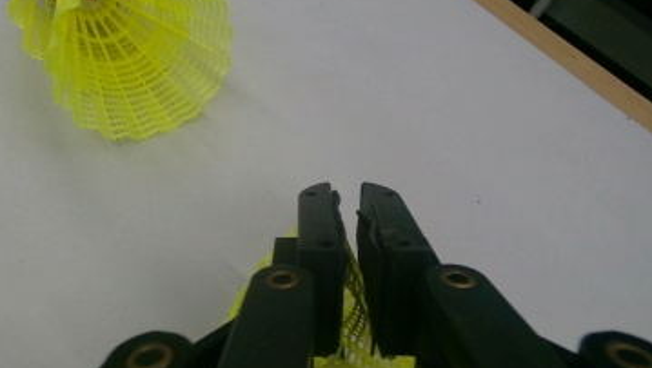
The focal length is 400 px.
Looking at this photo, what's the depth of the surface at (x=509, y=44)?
about 29.2cm
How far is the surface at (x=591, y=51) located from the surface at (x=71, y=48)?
about 169.7cm
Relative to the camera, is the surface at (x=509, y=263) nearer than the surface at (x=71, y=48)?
no
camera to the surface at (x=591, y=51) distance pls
about 142.6cm
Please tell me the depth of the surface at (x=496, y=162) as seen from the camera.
about 21.6cm
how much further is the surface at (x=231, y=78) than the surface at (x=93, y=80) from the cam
about 3.7cm
